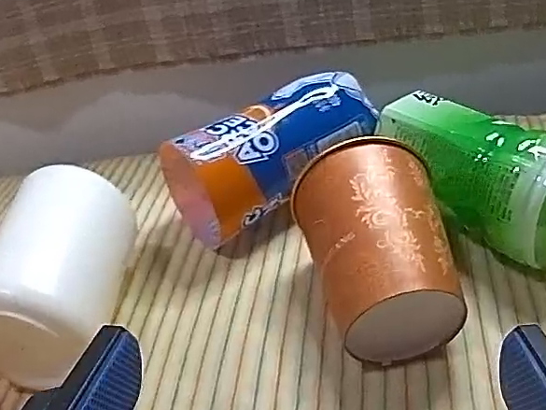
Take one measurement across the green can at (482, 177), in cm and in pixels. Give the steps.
True size ≈ 6.1 cm
Opposite edges: (465, 233), (501, 118)
Size in the image = √((501 − 465)² + (233 − 118)²) = 121 px
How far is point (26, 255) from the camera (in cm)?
22.8
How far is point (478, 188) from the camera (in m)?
0.27
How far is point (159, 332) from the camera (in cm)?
27.1
